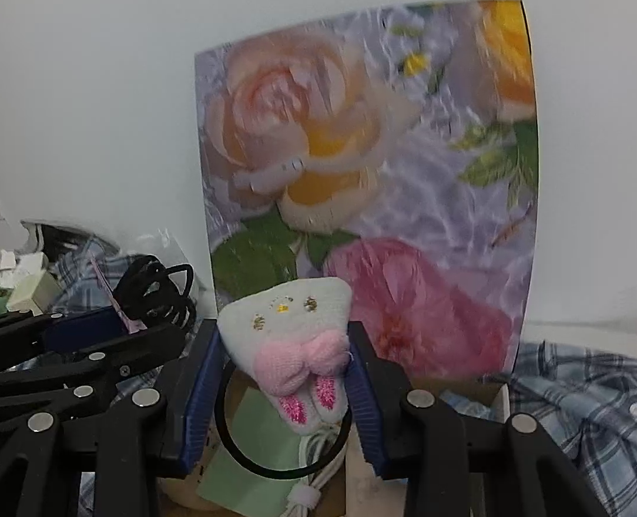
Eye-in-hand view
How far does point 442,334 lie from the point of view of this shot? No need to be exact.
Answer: 26 centimetres.
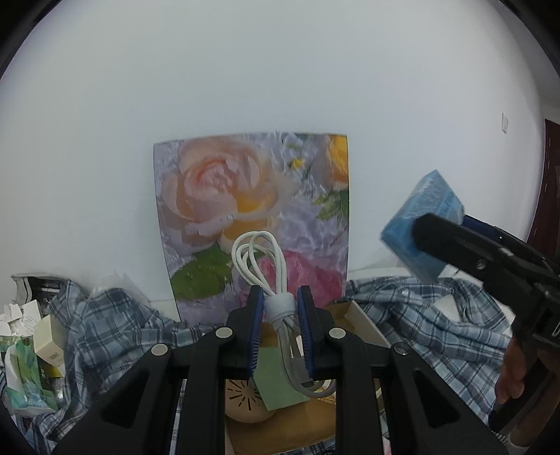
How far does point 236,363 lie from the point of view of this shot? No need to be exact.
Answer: 7 centimetres.
